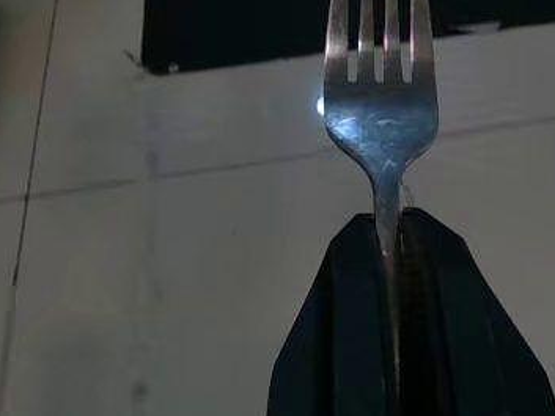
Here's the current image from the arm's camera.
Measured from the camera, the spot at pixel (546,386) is 0.074 metres away.
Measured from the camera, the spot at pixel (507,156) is 0.935 metres away.
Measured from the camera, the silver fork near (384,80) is 0.127 metres away.
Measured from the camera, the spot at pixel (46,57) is 1.143 metres away.
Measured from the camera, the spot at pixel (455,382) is 0.071 metres away.
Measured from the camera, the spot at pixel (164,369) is 0.824 metres away.
